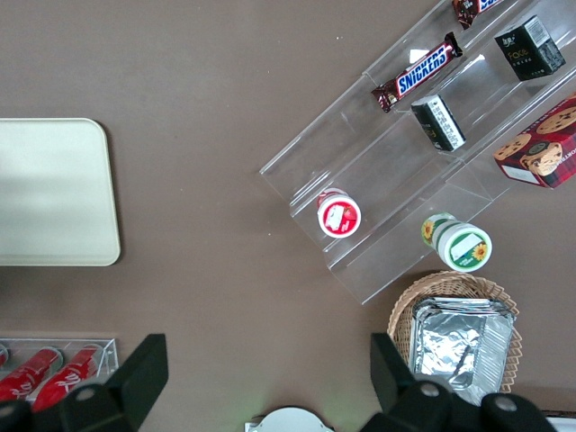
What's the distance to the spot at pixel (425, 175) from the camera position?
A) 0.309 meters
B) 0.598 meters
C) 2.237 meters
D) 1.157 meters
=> B
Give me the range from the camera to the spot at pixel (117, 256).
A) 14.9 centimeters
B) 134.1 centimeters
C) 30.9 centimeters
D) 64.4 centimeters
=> D
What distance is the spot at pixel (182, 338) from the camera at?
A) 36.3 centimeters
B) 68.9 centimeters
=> B
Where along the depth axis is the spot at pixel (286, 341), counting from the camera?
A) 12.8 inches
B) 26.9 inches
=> B
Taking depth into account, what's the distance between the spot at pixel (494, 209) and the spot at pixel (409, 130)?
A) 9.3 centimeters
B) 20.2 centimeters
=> B
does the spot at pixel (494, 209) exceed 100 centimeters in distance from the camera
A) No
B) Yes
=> A
